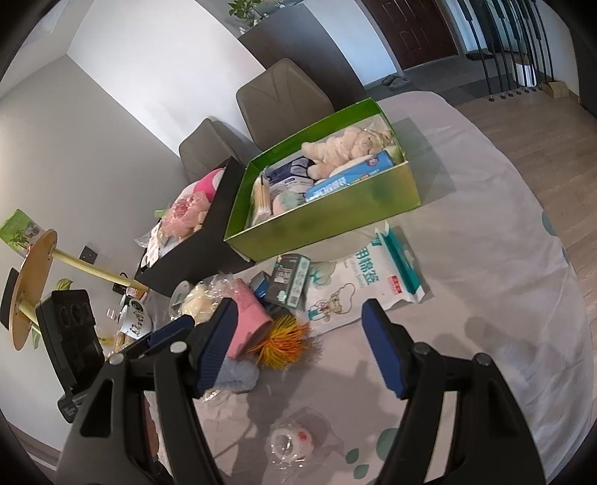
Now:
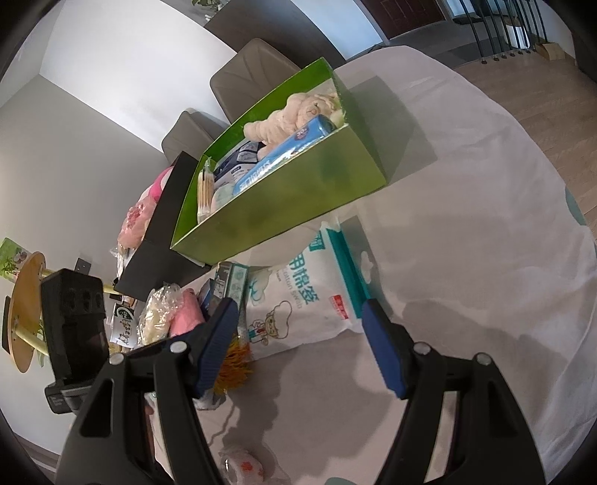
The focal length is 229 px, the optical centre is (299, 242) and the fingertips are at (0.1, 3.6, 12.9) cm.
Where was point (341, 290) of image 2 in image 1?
[396, 273]
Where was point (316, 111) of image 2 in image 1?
[370, 143]
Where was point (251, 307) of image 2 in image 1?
[314, 290]
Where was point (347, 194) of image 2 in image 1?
[389, 210]
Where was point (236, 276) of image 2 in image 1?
[301, 265]
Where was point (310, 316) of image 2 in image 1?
[370, 294]
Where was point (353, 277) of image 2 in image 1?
[402, 266]
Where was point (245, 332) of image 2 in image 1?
[303, 314]
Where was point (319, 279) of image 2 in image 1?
[380, 265]
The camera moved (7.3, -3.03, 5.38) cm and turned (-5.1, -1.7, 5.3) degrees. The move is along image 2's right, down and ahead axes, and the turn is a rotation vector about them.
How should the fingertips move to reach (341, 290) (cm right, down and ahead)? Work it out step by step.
Same point in image 1: (396, 273)
Lens distortion: too large to triangulate
Depth by eye: about 15.1 cm
Right of the camera = (x - centre x) * depth / focal length = (341 - 299) * 15.1 / 229 = 2.8 cm
Down from the camera = (y - centre y) * depth / focal length = (290 - 242) * 15.1 / 229 = 3.2 cm
Offset = (right, down, depth) - fingertips = (2.8, 3.2, 15.1) - (0.1, 3.6, 12.9) = (2.7, -0.4, 2.2) cm
Between the fingers? no
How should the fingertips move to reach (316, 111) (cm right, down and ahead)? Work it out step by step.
Same point in image 1: (370, 143)
Lens distortion: too large to triangulate
Depth by eye: about 21.3 cm
Right of the camera: about 1.8 cm
Down from the camera: about -13.9 cm
Offset = (right, down, depth) - fingertips = (1.8, -13.9, 21.3) - (0.1, 3.6, 12.9) = (1.7, -17.5, 8.4) cm
Between the fingers? no
